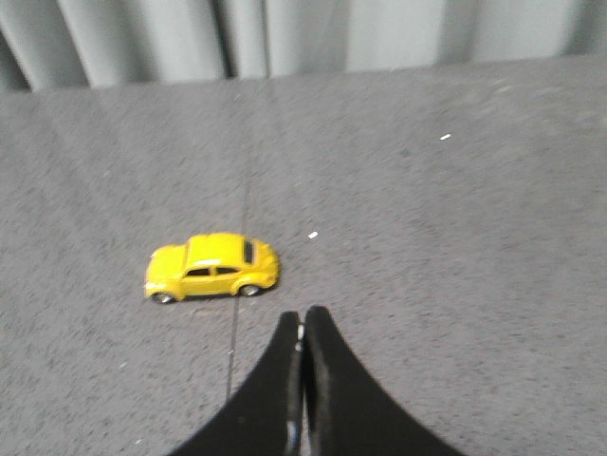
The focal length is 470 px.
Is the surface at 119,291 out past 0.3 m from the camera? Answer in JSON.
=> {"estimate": true}
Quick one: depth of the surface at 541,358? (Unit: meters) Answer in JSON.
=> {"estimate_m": 0.325}
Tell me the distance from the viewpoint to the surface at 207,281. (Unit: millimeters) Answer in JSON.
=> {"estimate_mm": 364}
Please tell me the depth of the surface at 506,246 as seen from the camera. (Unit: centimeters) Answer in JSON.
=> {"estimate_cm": 39.8}
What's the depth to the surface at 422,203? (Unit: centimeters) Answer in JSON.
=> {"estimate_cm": 44.2}
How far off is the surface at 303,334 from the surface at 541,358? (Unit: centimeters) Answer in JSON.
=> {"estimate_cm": 29.1}
